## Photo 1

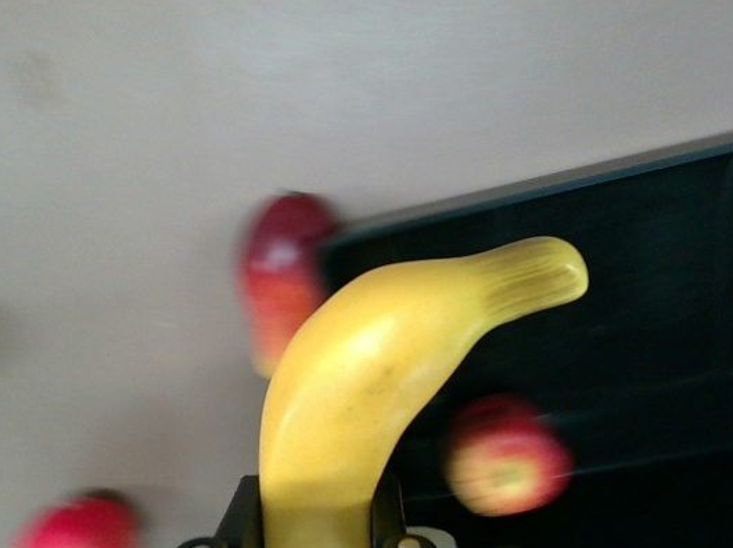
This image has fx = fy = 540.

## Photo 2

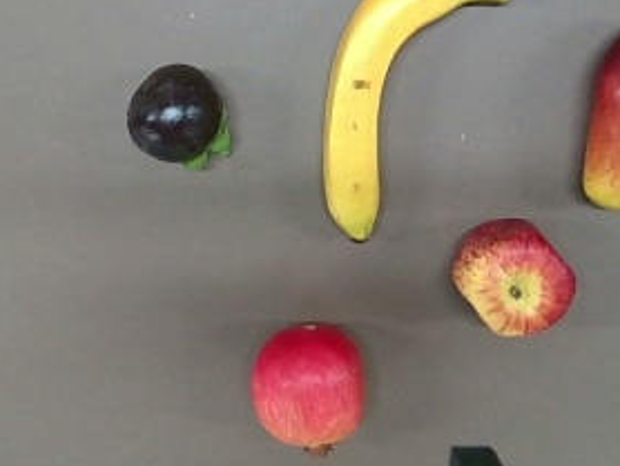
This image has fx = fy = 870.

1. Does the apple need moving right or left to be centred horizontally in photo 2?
left
